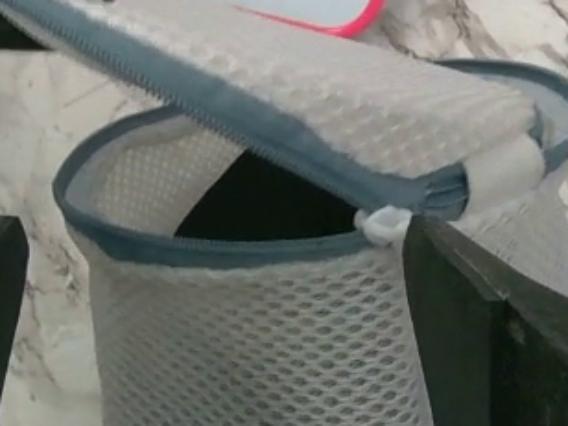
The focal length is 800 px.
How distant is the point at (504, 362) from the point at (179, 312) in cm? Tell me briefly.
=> Roughly 9.2 cm.
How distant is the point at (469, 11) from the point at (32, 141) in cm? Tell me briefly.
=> Roughly 23.7 cm.
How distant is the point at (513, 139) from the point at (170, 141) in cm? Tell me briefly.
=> Roughly 10.4 cm.
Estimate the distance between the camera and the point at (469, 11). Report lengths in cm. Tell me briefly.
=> Its depth is about 40.7 cm.
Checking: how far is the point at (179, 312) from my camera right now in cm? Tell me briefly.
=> Its depth is about 17.5 cm.
